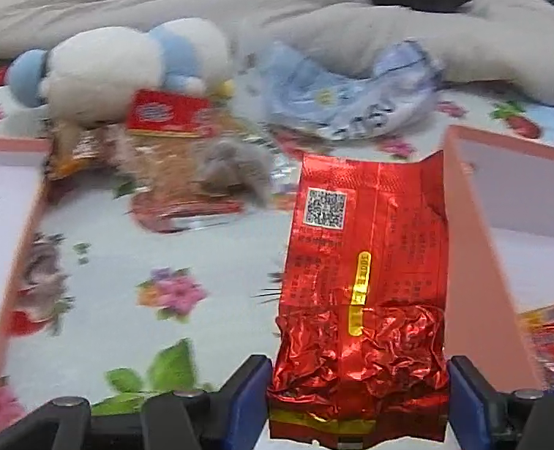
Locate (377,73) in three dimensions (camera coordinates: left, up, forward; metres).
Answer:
(-0.118, 0.184, 0.636)

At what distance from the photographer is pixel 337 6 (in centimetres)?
79.0

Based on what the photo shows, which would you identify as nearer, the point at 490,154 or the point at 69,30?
the point at 490,154

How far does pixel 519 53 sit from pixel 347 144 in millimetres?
417

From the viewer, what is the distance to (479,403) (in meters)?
0.103

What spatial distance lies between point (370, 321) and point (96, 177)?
447mm

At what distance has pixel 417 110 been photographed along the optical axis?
678 mm

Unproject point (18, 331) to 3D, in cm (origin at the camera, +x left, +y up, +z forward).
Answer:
(20.5, -8.0, 39.0)

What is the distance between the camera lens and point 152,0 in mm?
698

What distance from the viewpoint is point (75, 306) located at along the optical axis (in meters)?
0.419

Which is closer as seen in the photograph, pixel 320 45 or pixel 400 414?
pixel 400 414

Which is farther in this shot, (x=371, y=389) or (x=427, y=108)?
(x=427, y=108)

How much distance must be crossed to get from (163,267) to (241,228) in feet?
0.296

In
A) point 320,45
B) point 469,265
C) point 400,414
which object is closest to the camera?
point 400,414

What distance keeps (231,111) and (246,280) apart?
0.241 metres

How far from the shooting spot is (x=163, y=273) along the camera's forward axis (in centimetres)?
46.4

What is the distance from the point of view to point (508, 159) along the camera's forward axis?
1.716ft

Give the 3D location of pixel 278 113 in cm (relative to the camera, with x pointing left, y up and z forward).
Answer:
(0.0, 13.3, 64.1)

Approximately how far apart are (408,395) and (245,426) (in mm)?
52

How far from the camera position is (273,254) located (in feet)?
1.643

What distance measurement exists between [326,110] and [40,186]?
0.360 meters

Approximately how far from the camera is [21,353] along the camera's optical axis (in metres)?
0.376

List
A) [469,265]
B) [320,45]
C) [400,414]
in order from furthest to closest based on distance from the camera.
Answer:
1. [320,45]
2. [469,265]
3. [400,414]
